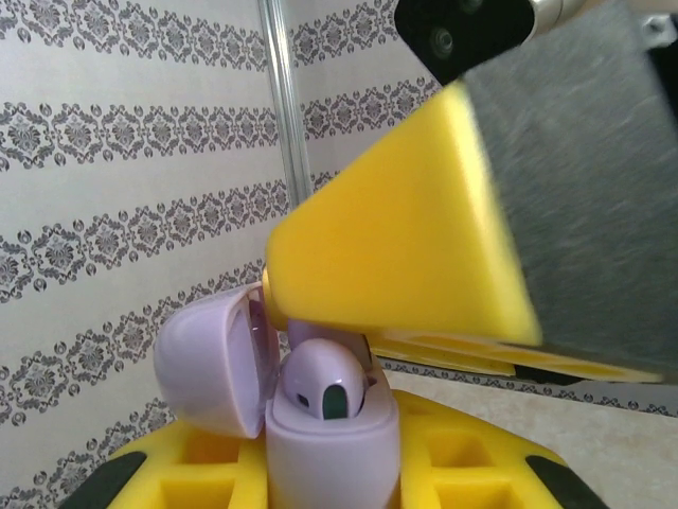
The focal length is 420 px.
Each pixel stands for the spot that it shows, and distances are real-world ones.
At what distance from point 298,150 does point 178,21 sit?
11.61 inches

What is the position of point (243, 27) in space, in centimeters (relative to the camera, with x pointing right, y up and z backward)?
(-15.7, 40.8, -73.1)

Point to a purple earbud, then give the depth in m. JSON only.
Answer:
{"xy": [323, 387], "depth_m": 0.059}

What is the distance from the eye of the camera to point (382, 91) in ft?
2.336

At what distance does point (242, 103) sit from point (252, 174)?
124 mm

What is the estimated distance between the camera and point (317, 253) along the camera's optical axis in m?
0.064

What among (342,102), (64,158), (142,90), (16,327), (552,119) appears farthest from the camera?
(342,102)

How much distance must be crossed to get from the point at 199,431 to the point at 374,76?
73.4cm

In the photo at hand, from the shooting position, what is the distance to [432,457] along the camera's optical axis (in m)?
0.069

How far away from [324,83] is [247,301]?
76.7 cm

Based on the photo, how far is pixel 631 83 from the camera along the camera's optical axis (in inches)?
2.26

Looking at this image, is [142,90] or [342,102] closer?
[142,90]

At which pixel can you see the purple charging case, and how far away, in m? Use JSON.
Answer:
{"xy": [331, 456], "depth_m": 0.054}

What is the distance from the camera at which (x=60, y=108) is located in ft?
1.592

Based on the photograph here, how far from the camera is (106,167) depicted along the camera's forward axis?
0.532 meters

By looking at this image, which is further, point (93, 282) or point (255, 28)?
point (255, 28)

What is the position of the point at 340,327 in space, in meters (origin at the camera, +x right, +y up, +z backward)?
(0.001, -0.011, -0.064)

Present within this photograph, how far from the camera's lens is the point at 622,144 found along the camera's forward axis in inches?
2.17

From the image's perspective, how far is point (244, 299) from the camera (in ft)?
0.228
